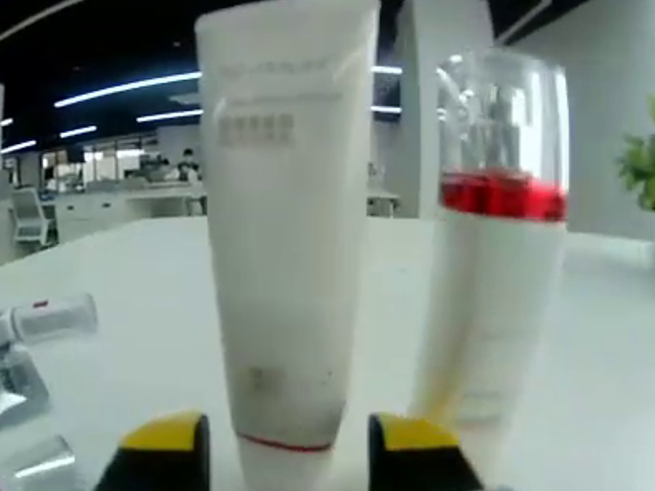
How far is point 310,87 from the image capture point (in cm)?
9.2

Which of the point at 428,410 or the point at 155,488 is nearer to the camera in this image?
the point at 155,488

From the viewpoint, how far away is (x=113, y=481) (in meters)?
0.057

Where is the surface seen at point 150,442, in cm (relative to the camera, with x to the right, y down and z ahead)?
(-4.7, 5.3, 7.5)

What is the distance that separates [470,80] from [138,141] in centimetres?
510.2

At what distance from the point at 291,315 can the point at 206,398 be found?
12.0 centimetres

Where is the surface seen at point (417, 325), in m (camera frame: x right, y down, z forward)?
(0.080, 0.070, 0.295)

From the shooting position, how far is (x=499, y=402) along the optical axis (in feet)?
0.313

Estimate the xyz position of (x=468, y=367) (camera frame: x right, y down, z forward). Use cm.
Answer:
(4.4, 3.6, 9.6)

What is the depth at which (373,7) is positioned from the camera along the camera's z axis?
89 mm

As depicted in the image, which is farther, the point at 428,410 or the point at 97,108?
the point at 97,108

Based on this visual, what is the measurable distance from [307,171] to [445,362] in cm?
7.2

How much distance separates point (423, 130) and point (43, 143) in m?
5.125

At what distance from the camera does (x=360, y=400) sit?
19.1cm

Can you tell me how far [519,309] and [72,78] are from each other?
5275 mm

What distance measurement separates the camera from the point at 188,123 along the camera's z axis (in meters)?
4.326

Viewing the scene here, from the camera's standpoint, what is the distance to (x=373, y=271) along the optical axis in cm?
46.8

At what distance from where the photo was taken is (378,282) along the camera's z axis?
0.419 m

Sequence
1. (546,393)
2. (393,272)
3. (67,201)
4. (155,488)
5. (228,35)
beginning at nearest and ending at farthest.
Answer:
(155,488) < (228,35) < (546,393) < (393,272) < (67,201)

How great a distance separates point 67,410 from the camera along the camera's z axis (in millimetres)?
145

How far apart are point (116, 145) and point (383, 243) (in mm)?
4831

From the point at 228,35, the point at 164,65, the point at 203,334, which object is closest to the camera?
the point at 228,35

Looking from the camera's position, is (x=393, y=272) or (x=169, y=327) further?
(x=393, y=272)
